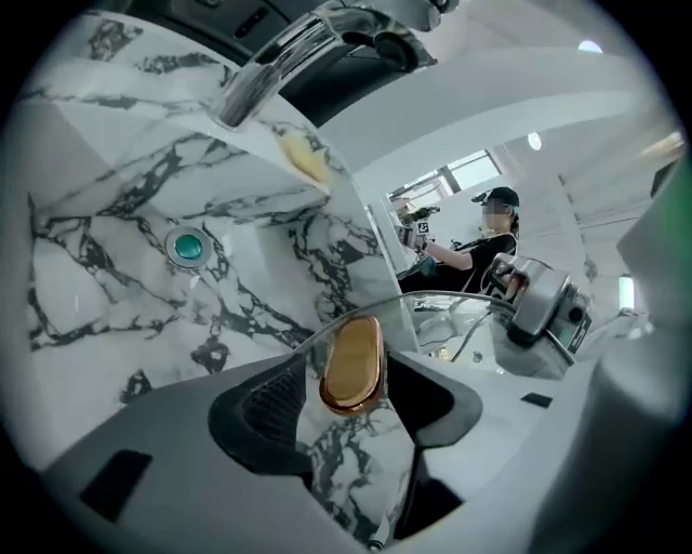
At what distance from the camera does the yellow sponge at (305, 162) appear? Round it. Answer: 23 cm
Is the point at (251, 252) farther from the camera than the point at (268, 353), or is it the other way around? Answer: the point at (251, 252)
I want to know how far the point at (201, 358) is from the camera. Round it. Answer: 13 cm
